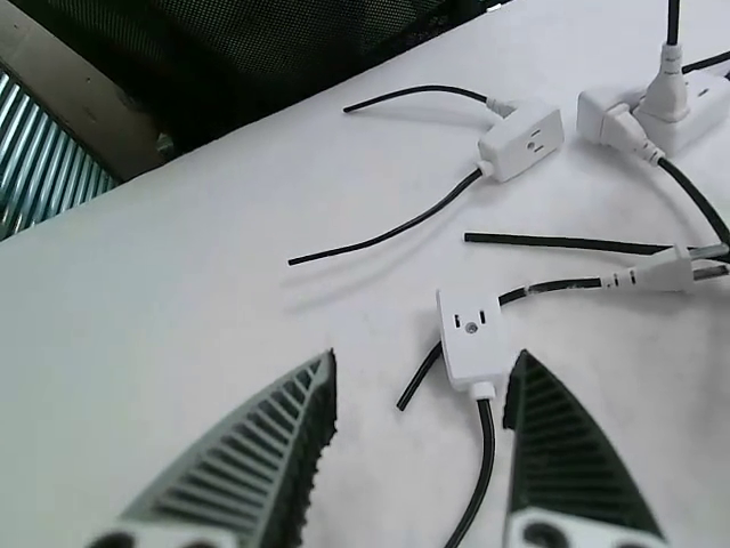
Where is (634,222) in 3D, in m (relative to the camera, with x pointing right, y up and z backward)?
(0.129, 0.021, -0.239)

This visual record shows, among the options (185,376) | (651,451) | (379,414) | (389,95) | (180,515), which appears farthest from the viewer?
(389,95)

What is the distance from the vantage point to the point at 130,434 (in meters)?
0.265

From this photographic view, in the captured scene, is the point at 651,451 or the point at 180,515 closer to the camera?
the point at 180,515

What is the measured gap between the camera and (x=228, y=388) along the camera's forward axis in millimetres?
261

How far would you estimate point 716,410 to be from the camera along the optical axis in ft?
0.633

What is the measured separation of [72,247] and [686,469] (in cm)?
36.3

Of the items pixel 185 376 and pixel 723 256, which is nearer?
pixel 723 256

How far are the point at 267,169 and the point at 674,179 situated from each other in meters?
0.226

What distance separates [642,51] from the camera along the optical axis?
11.42 inches

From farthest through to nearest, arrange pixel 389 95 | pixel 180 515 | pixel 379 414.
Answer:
pixel 389 95, pixel 379 414, pixel 180 515

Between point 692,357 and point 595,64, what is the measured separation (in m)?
0.176

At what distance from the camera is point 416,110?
32.0 centimetres

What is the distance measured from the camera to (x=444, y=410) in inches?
8.75

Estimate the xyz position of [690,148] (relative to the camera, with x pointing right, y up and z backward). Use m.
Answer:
(0.162, 0.057, -0.250)

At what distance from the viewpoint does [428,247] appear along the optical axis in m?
0.267

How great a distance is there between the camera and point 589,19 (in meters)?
0.317

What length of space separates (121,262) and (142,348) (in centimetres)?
7.0

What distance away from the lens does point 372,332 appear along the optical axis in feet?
0.827

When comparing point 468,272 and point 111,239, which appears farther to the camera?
point 111,239

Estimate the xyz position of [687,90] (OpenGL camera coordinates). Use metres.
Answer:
(0.158, 0.083, -0.245)

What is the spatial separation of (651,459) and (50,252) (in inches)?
14.48

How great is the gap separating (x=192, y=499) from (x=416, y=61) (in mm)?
318
